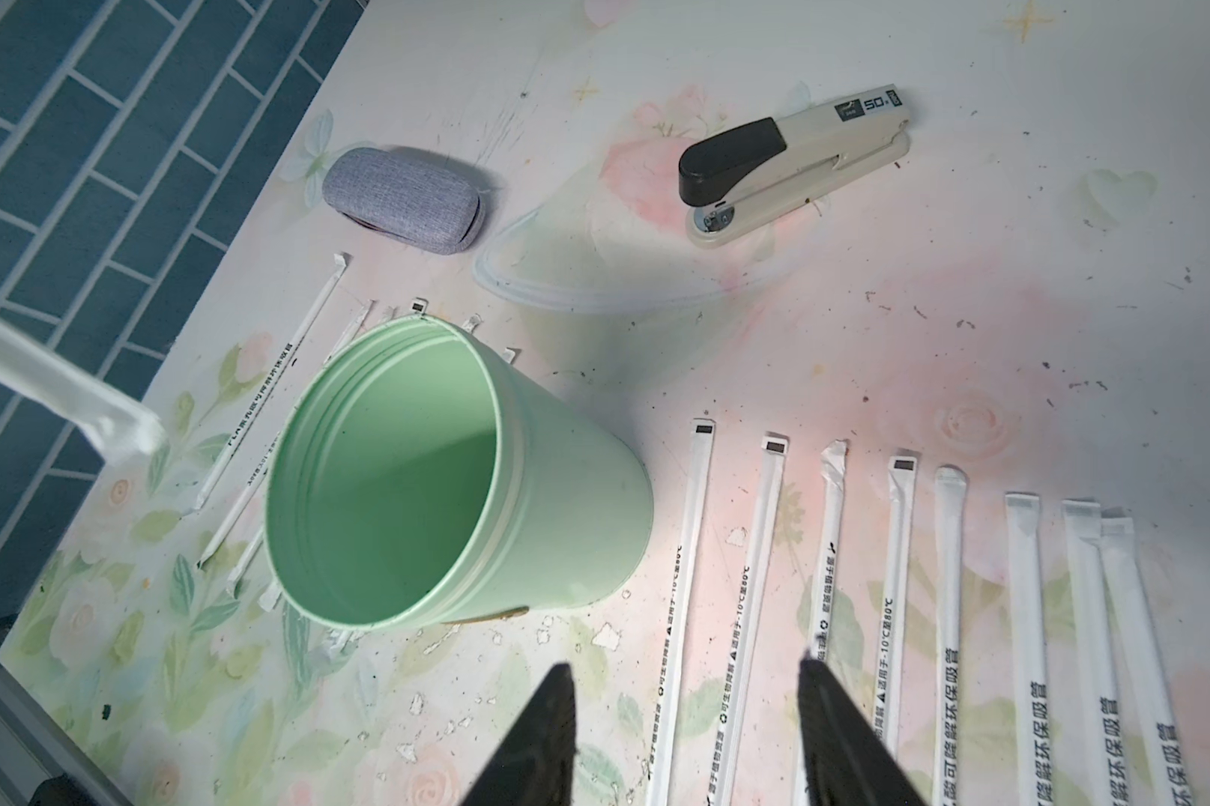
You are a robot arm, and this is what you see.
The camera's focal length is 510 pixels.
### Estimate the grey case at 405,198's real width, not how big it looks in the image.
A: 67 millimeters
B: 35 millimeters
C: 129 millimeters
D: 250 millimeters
A

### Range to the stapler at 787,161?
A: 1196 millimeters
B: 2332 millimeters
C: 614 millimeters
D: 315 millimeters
D

